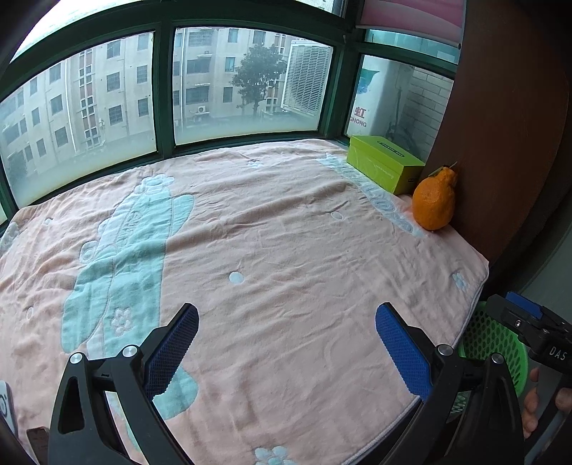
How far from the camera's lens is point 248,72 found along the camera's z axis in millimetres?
523

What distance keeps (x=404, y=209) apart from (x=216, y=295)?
1.480ft

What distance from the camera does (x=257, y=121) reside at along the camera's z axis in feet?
2.189

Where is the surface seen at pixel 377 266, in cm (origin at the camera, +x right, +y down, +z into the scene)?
(14.8, 3.7, 33.1)

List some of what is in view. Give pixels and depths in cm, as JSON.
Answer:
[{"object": "pink blanket", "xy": [286, 250], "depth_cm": 33.5}]

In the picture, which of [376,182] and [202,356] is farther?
[376,182]

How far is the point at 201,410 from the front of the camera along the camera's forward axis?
0.159 m

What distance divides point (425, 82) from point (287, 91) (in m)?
0.853

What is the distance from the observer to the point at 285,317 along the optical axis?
25.4 centimetres

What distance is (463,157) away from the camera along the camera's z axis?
360mm

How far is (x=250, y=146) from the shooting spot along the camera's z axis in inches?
25.03

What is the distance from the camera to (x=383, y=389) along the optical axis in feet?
0.625

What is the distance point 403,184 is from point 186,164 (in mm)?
565

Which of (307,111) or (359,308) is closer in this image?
(359,308)

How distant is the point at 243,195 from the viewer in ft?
1.420

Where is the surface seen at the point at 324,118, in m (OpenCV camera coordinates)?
(0.153, -0.500, 0.770)

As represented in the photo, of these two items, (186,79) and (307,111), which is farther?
(307,111)

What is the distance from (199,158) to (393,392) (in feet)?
2.102
